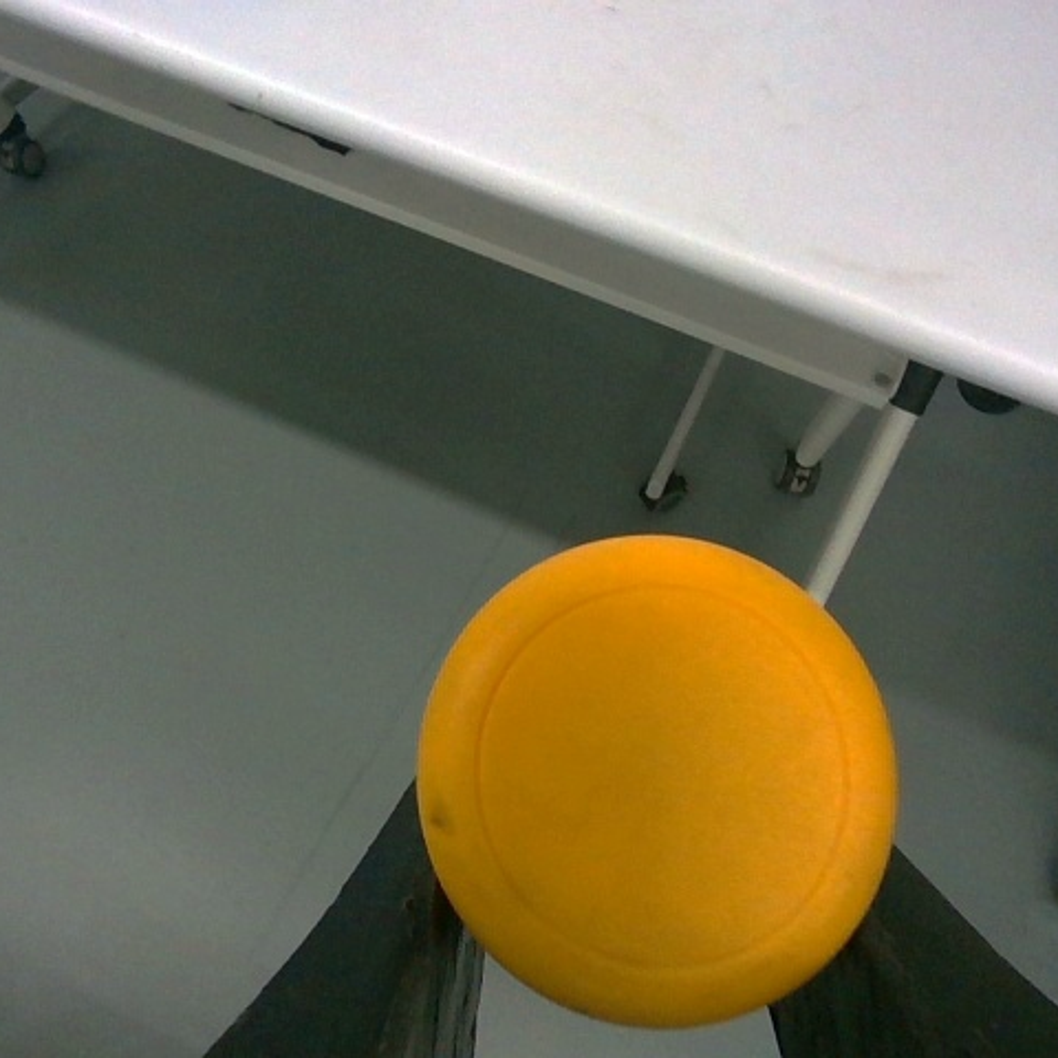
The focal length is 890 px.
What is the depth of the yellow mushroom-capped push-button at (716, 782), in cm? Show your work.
Physical span ≈ 3.7 cm
Edge pixels: (417, 782), (898, 782)
Span in pixels = 898 - 417 = 481 px
Distance from the camera = focal length * physical span / span in pixels = 890 * 3.7 / 481 = 6.8 cm
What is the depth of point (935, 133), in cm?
49.0
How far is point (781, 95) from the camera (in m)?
0.494
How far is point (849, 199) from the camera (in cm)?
46.2
